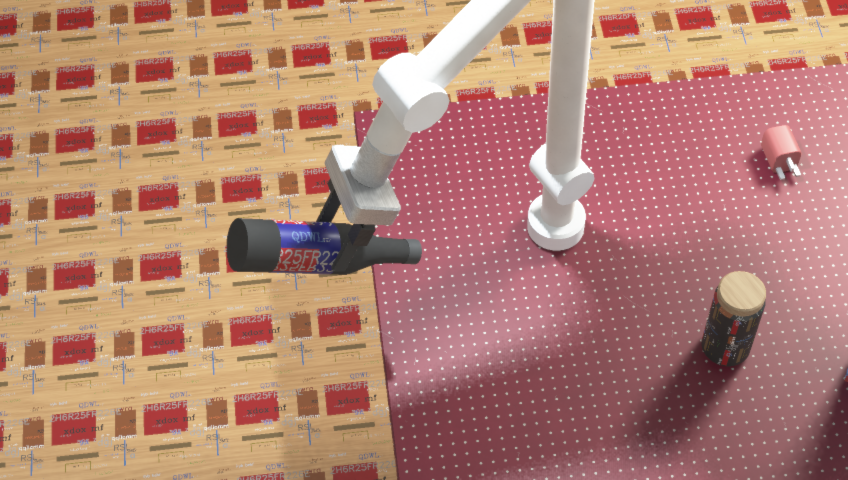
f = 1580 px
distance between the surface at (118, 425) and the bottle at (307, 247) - 1.0 meters
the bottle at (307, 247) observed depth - 1.8 meters
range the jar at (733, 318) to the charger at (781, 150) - 0.3 meters
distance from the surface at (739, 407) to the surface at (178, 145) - 1.4 meters
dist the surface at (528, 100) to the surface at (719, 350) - 0.5 meters
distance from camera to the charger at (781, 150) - 2.1 meters
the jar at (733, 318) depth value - 1.9 meters
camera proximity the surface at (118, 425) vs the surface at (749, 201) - the surface at (749, 201)
